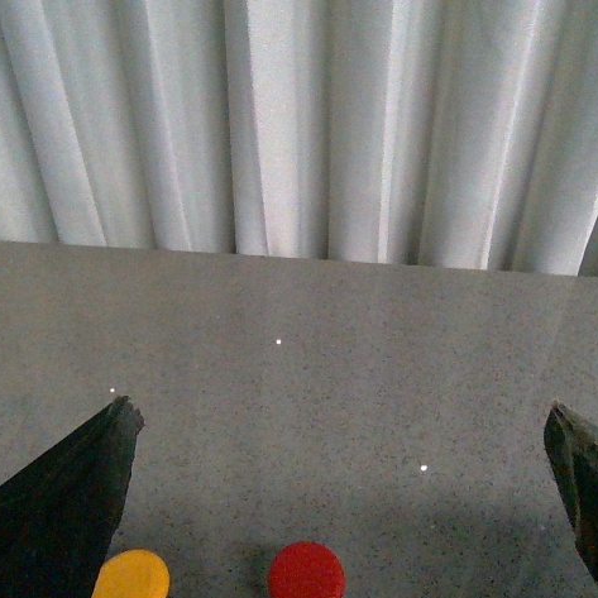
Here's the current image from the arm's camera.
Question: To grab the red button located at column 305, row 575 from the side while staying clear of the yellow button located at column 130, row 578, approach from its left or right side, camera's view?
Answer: right

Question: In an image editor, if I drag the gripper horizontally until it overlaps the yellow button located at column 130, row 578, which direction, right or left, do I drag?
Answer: left

